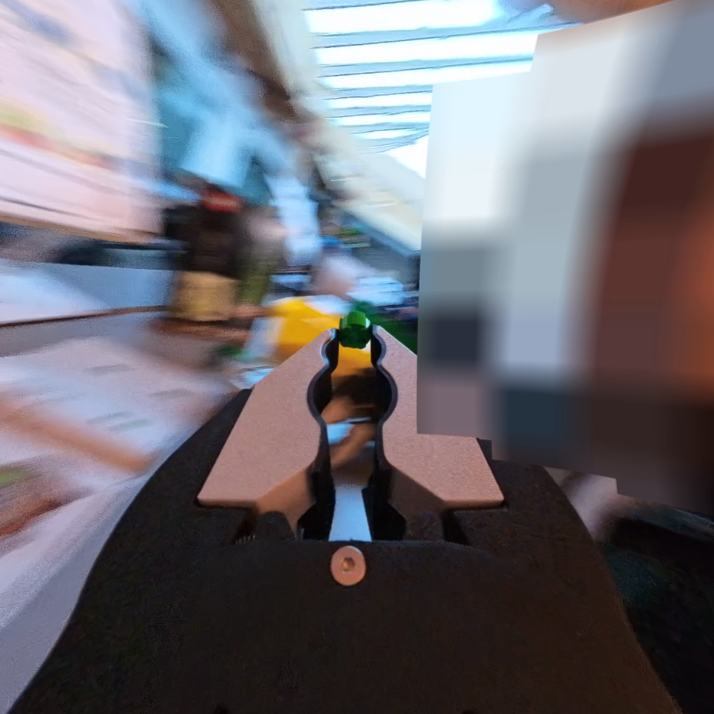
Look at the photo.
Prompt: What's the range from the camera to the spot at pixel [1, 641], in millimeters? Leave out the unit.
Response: 154

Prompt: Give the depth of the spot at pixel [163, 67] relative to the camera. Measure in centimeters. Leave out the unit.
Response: 399.1

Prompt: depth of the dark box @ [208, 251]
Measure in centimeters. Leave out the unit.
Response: 49.4

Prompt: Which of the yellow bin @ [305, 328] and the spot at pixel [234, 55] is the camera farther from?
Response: spot at pixel [234, 55]

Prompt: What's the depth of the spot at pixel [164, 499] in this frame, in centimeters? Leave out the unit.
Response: 6.4

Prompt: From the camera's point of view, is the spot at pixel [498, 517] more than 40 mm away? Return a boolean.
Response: true

